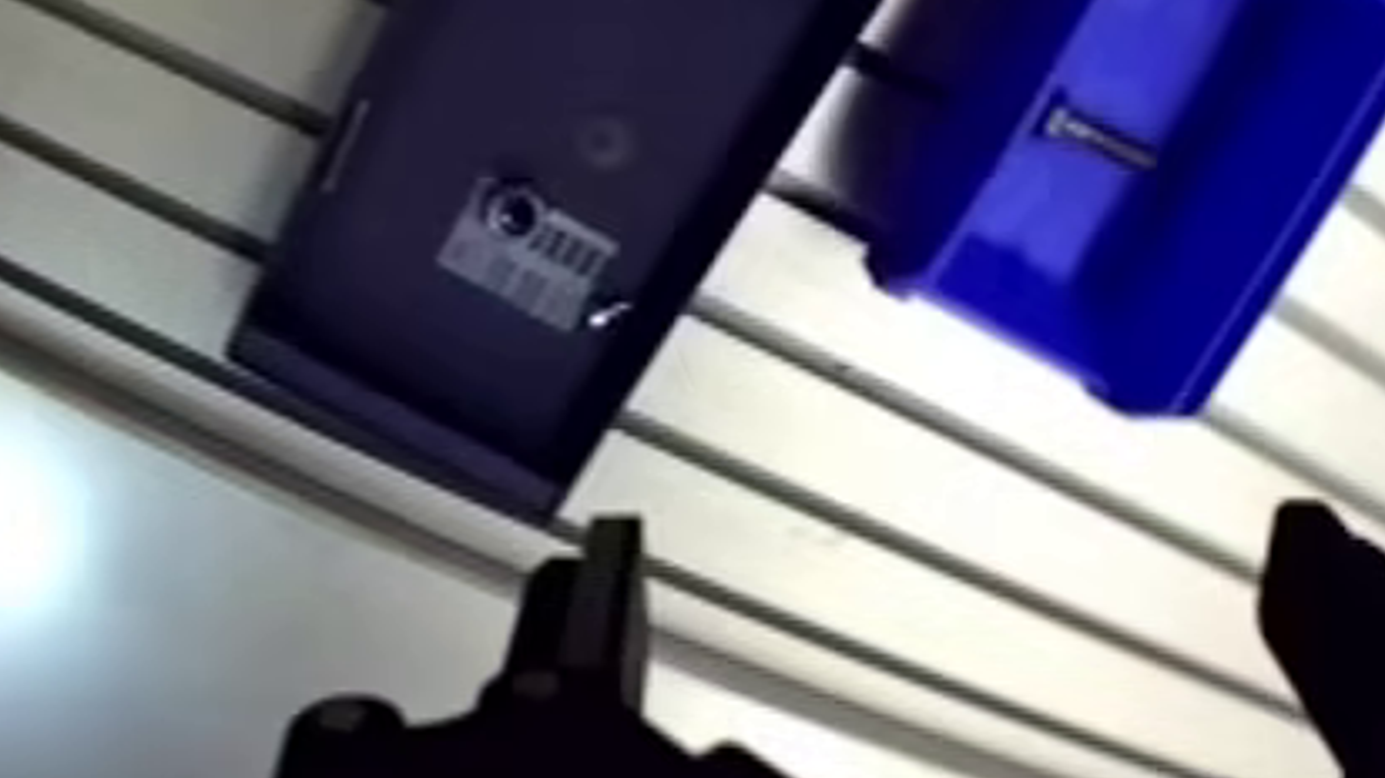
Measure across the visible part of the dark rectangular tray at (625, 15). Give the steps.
Actual size ≈ 12.8 cm
Edge pixels: (362, 63), (707, 270)
Size in the image = √((707 - 362)² + (270 - 63)²) = 402 px
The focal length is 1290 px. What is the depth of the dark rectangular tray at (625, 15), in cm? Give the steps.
Depth = focal length × actual size / size in the image = 1290 × 12.8 / 402 = 41.1 cm
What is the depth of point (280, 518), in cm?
44.8
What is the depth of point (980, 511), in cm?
47.7
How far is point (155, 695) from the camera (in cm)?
47.9
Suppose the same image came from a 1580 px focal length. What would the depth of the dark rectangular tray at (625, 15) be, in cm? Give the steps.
Depth = focal length × actual size / size in the image = 1580 × 12.8 / 402 = 50.3 cm
